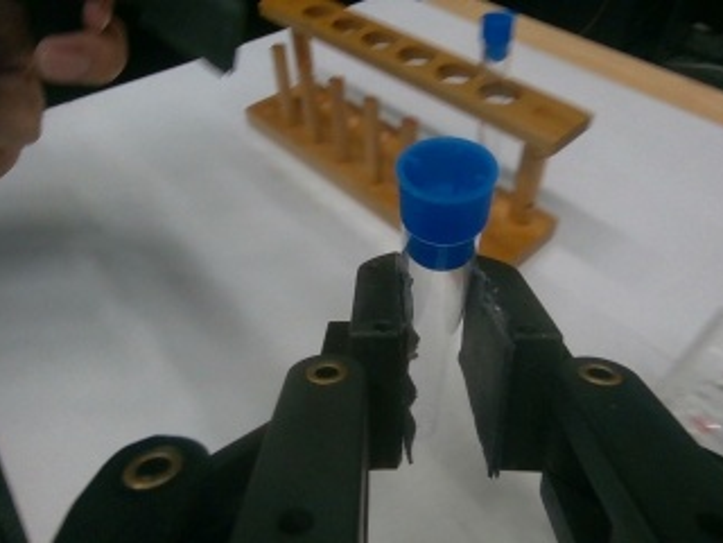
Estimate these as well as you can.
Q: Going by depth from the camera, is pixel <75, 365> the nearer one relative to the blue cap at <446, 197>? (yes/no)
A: No.
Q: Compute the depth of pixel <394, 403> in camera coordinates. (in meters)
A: Pixel <394, 403> sits 0.077m from the camera.
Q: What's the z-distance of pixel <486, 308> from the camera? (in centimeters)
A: Pixel <486, 308> has a depth from the camera of 8.5cm.
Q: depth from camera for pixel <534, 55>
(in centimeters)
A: The camera is separated from pixel <534, 55> by 45.9cm.
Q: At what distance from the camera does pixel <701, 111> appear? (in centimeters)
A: Pixel <701, 111> has a depth from the camera of 42.1cm.
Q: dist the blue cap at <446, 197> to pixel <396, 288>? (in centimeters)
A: The distance from the blue cap at <446, 197> to pixel <396, 288> is 2.6cm.
